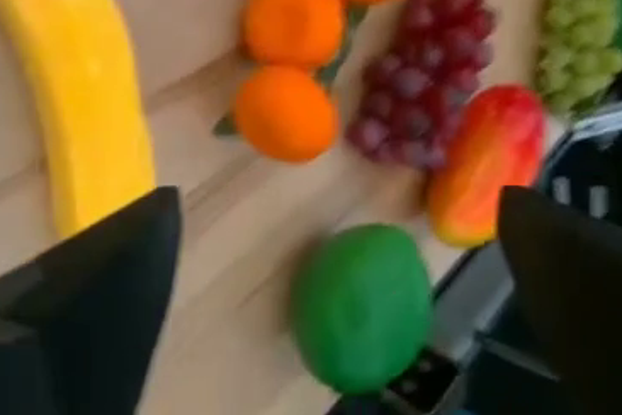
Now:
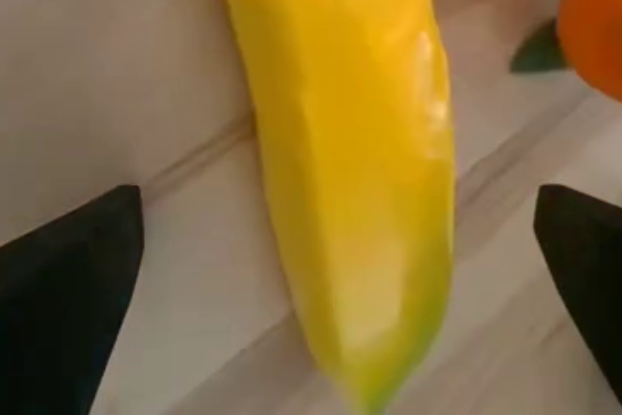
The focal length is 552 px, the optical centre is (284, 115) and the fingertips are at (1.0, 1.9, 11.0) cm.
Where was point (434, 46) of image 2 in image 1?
[142, 128]
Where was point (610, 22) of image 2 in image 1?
[253, 117]
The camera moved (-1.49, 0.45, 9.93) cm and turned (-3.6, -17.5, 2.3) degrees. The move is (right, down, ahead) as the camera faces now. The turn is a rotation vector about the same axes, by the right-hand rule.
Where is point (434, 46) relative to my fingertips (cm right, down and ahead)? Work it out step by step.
Same point in image 1: (142, 128)
Lens distortion: small
Corrected for the turn = (142, 128) rotated by (3.6, 17.5, -2.3) degrees = (314, 95)
Disparity in x = 314 - 434 = -120 px
Pixels from centre = 314 - 284 = 30 px
Depth = (focal length · move right - pixels from centre · move ahead) / disparity = (552 · (-1.49) - 30 · 9.93) / (-120) = (-822.48 - 297.9) / (-120) = -1120.38 / (-120) = 9.3 cm
Right of the camera = (x - centre x) · depth / focal length = (434 - 284) · 9.3 / 552 = 2.5 cm
Down from the camera = (y - centre y) · depth / focal length = (46 - 115) · 9.3 / 552 = -1.2 cm
Offset = (right, down, depth) - fingertips = (2.5, -1.2, 9.3) - (1.0, 1.9, 11.0) = (1.5, -3.1, -1.7) cm
Between the fingers? no
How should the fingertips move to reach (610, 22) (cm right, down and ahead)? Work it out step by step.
Same point in image 1: (253, 117)
Lens distortion: small
Corrected for the turn = (253, 117) rotated by (3.6, 17.5, -2.3) degrees = (424, 79)
Disparity in x = 424 - 610 = -186 px
Pixels from centre = 424 - 284 = 140 px
Depth = (focal length · move right - pixels from centre · move ahead) / disparity = (552 · (-1.49) - 140 · 9.93) / (-186) = (-822.48 - 1390.2) / (-186) = -2212.68 / (-186) = 11.9 cm
Right of the camera = (x - centre x) · depth / focal length = (610 - 284) · 11.9 / 552 = 7.0 cm
Down from the camera = (y - centre y) · depth / focal length = (22 - 115) · 11.9 / 552 = -2.0 cm
Offset = (right, down, depth) - fingertips = (7.0, -2.0, 11.9) - (1.0, 1.9, 11.0) = (6.0, -3.9, 0.9) cm
Between the fingers? no
